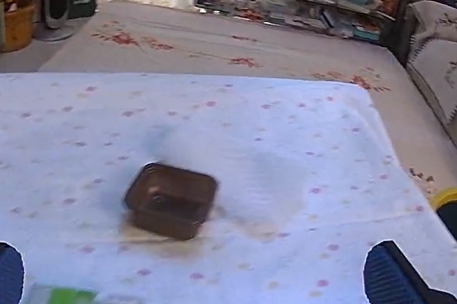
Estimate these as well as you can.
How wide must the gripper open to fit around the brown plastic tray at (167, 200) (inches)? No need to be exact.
Something like 3 inches.
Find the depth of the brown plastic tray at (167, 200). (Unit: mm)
About 357 millimetres.
